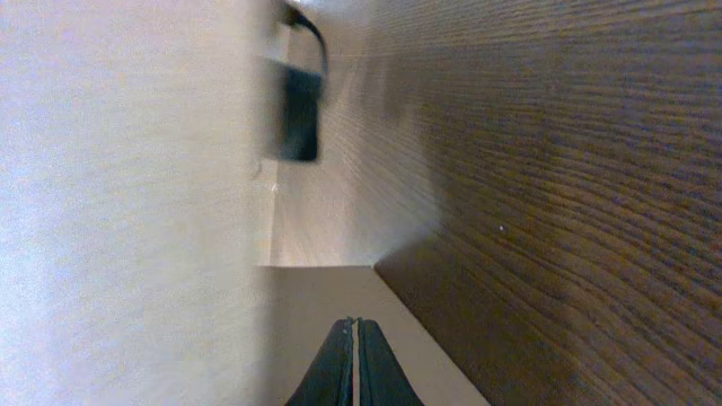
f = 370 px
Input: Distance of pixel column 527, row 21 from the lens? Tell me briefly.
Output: 14.7 centimeters or so.
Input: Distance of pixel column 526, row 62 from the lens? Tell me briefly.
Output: 14.7 centimeters or so.
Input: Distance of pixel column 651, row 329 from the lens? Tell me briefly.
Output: 9.9 centimeters or so.
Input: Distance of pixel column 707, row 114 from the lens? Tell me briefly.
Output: 9.0 centimeters or so.
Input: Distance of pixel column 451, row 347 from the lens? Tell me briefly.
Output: 18.4 centimeters or so.
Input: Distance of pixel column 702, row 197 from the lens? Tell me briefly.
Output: 9.0 centimeters or so.
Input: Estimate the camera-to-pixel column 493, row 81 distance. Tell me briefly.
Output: Approximately 16.5 centimeters.
